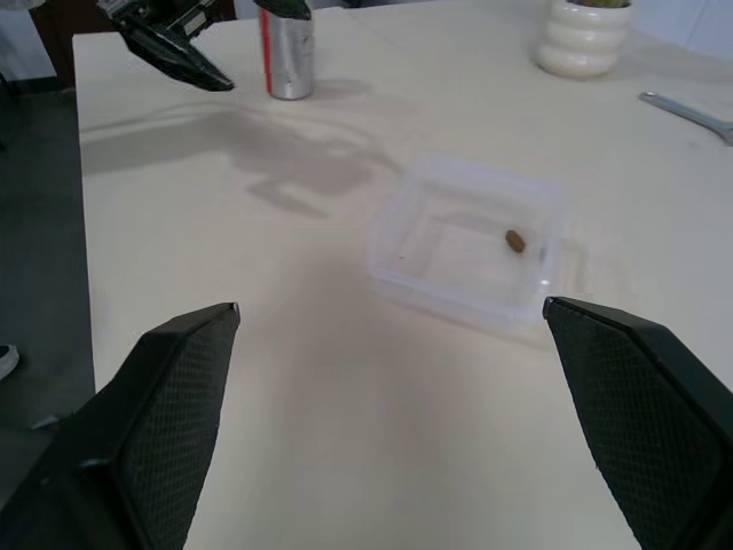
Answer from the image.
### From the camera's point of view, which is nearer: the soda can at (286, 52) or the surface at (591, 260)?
surface at (591, 260)

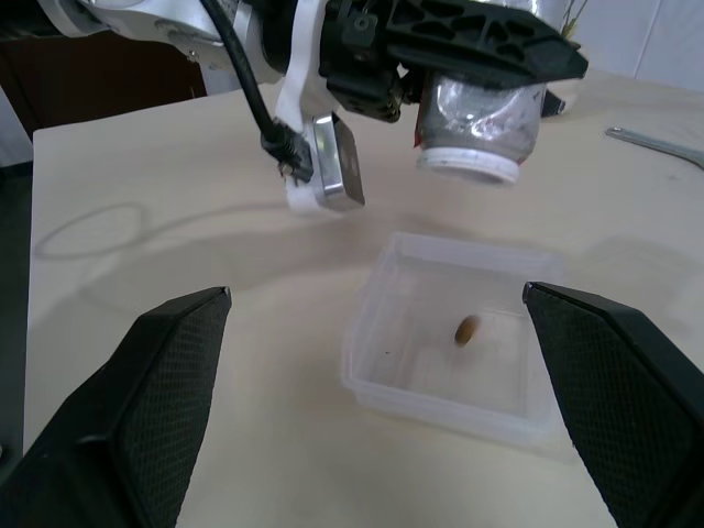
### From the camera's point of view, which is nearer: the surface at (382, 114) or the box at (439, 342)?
surface at (382, 114)

